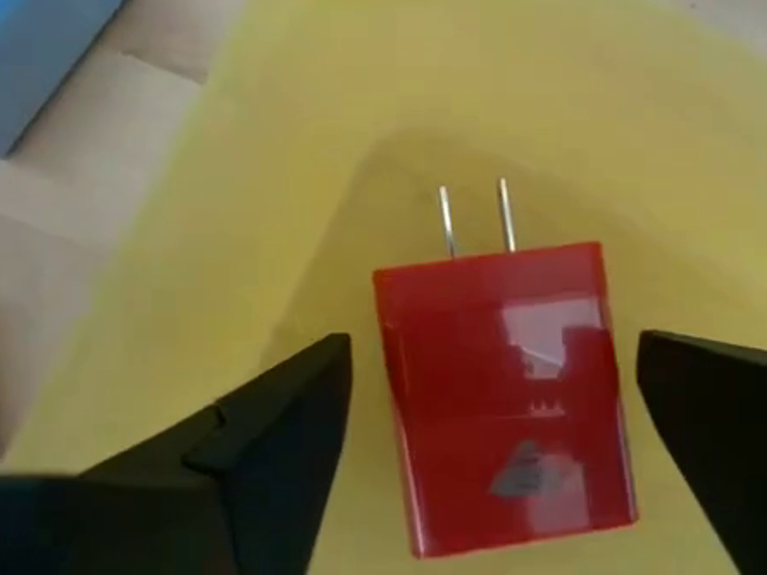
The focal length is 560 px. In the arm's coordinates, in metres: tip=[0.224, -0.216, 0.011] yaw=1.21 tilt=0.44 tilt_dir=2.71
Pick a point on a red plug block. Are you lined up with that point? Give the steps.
Red plug block: at (495, 317)
Where the gripper would land: (505, 357)
Error right in the picture ≈ -0.002 m
Error up in the picture ≈ 0.008 m
Picture right, in the arm's axes = (cos(yaw), sin(yaw)) = (cos(1.21), sin(1.21)) = (0.353, 0.936)
Picture up, in the arm's axes = (-sin(yaw), cos(yaw)) = (-0.936, 0.353)
Move = error right × picture right + error up × picture up = -0.002 × (0.353, 0.936) + 0.008 × (-0.936, 0.353) = (-0.008, 0.001) m
Target = tip + move = (0.224, -0.216) + (-0.008, 0.001) = (0.216, -0.215) m
Distance to move = √((-0.008)² + 0.001²) = 0.008 m
Lined up (within 0.02 m)? 0.008 < 0.02, so yes
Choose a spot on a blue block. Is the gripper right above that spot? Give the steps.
Blue block: at (6, 14)
Where the gripper would land: (505, 357)
Error right in the picture ≈ -0.097 m
Error up in the picture ≈ 0.067 m
Picture right, in the arm's axes = (cos(yaw), sin(yaw)) = (cos(1.21), sin(1.21)) = (0.353, 0.936)
Picture up, in the arm's axes = (-sin(yaw), cos(yaw)) = (-0.936, 0.353)
Move = error right × picture right + error up × picture up = -0.097 × (0.353, 0.936) + 0.067 × (-0.936, 0.353) = (-0.097, -0.067) m
Target = tip + move = (0.224, -0.216) + (-0.097, -0.067) = (0.127, -0.283) m
Distance to move = √((-0.097)² + (-0.067)²) = 0.118 m
Lined up (within 0.02 m)? 0.118 ≥ 0.02, so no
